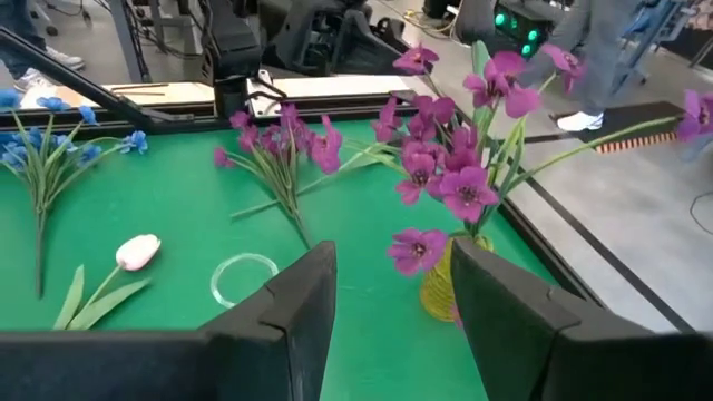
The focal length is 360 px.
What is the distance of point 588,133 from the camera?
254.3cm

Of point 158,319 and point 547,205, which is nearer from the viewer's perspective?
point 158,319

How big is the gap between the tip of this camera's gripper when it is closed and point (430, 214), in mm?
430

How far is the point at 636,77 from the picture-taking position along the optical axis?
3.41 m

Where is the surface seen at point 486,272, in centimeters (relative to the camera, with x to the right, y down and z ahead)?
(2.9, 1.7, 8.0)

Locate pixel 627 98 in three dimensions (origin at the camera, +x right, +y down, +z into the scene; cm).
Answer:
(234.1, -84.2, 305.2)

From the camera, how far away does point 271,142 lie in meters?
0.55

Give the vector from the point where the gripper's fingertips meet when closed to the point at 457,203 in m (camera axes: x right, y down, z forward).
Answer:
(0.055, -0.014, 0.124)

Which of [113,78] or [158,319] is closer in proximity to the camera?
[158,319]

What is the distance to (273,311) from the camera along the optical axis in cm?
6.4

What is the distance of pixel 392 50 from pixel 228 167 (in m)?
0.32

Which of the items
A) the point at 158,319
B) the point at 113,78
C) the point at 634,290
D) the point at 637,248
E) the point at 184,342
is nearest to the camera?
the point at 184,342

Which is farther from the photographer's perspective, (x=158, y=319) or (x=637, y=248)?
(x=637, y=248)

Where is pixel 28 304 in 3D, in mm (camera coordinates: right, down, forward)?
(-329, 109, 357)

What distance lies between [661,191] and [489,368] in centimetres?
272.4

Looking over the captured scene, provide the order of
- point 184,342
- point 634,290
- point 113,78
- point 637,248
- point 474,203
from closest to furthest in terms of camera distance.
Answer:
point 184,342, point 474,203, point 634,290, point 637,248, point 113,78

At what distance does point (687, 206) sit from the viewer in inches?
80.18

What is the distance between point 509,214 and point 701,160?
2888mm

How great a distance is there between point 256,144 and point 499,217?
0.38 meters

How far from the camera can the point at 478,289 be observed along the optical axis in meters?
0.09

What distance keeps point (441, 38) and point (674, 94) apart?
7.131ft

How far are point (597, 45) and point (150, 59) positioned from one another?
3185 millimetres

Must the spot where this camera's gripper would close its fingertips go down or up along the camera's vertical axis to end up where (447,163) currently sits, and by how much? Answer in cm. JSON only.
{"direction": "up", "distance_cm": 4.0}

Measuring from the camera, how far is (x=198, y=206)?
1.586 ft

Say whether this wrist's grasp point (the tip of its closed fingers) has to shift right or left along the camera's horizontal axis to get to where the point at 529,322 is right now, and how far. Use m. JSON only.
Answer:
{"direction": "right", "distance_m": 0.021}

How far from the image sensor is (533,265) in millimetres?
476

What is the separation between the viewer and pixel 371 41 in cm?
34.3
